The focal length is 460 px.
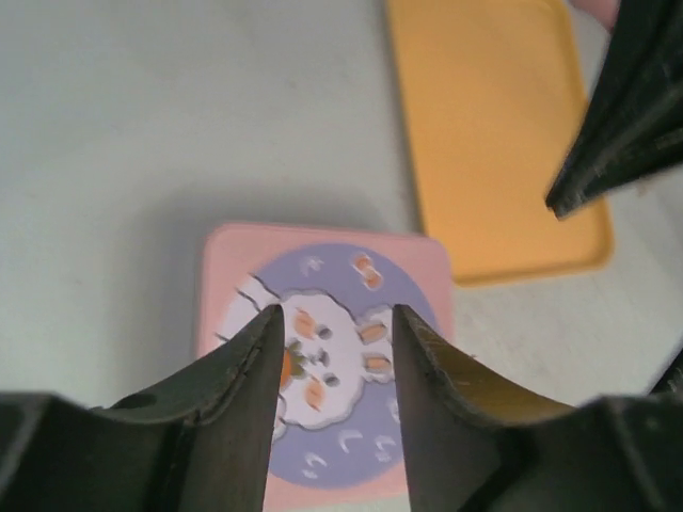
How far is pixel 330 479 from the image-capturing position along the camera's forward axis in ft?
0.976

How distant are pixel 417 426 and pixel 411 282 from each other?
0.809ft

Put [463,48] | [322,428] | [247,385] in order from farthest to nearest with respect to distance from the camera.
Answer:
[463,48] > [322,428] > [247,385]

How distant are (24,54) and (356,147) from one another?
258mm

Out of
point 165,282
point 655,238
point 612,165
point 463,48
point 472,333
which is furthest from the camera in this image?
point 655,238

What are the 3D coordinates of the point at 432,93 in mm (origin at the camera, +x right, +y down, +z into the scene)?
(87, -154, 434)

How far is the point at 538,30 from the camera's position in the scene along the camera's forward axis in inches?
19.26

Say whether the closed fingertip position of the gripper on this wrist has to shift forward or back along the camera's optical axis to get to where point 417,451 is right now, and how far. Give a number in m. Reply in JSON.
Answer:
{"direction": "back", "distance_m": 0.055}

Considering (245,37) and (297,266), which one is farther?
(245,37)

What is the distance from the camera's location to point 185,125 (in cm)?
35.7

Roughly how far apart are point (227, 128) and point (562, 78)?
1.195 ft

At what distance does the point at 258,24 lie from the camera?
389mm

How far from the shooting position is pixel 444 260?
34.7cm

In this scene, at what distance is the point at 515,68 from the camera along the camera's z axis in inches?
18.58

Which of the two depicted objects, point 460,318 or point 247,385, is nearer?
point 247,385

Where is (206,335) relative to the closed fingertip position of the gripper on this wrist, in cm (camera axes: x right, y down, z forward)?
(-8.2, 3.1, 13.6)

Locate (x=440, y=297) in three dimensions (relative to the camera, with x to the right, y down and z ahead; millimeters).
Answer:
(74, 31, 342)

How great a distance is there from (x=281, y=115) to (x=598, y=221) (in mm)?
343

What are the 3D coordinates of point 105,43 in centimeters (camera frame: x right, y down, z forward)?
(-17.9, -16.1, 34.6)

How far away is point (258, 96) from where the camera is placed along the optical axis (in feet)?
1.248

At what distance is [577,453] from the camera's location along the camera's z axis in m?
0.037

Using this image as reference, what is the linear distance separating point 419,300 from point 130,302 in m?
0.208

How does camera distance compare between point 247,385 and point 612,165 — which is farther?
point 612,165

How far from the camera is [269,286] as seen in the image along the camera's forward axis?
11.92 inches

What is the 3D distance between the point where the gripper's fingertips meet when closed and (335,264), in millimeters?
171

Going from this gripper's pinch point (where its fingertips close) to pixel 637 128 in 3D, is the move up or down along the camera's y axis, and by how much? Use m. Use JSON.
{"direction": "up", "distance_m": 0.071}

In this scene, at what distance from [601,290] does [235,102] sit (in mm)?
403
